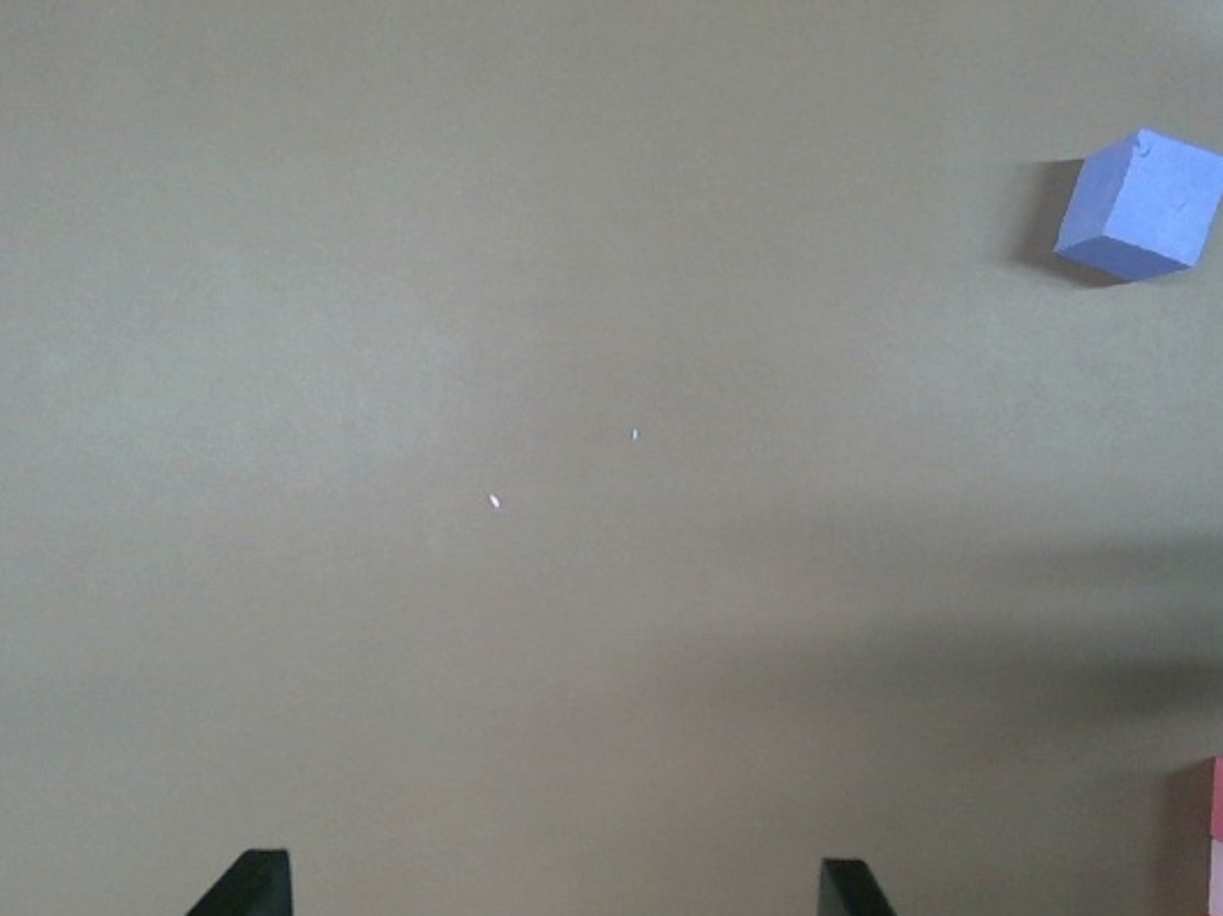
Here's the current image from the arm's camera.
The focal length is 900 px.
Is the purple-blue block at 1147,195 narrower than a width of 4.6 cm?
No

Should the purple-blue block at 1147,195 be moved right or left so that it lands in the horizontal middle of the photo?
Left

